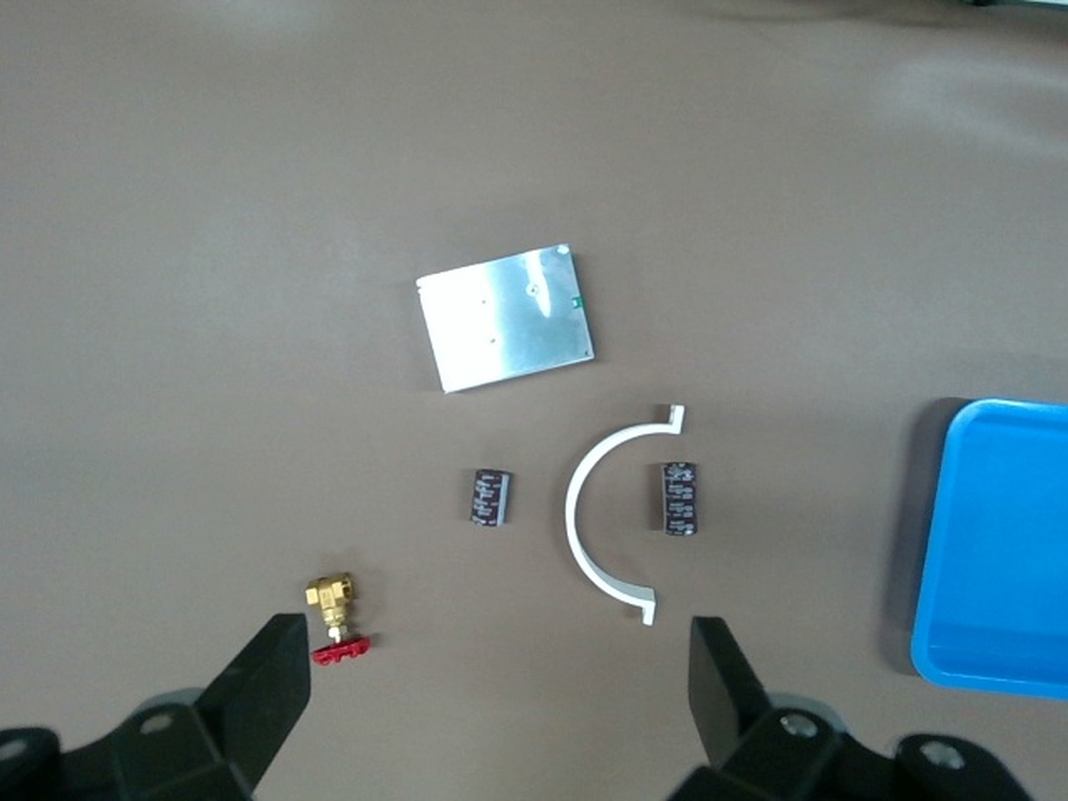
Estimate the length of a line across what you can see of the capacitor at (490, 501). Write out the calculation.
Actual size ≈ 5.0 cm
Opposite edges: (488, 526), (493, 470)
Apparent size = √((493 - 488)² + (526 - 470)²) = 56 px
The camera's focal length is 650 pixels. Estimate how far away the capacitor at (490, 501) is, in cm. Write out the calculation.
Depth = focal length × actual size / apparent size = 650 × 5.0 / 56 = 58.0 cm
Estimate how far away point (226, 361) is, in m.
0.583
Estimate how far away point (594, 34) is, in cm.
55.9
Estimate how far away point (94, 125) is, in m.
0.565
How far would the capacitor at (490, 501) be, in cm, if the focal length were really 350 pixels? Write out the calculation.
Depth = focal length × actual size / apparent size = 350 × 5.0 / 56 = 31.2 cm
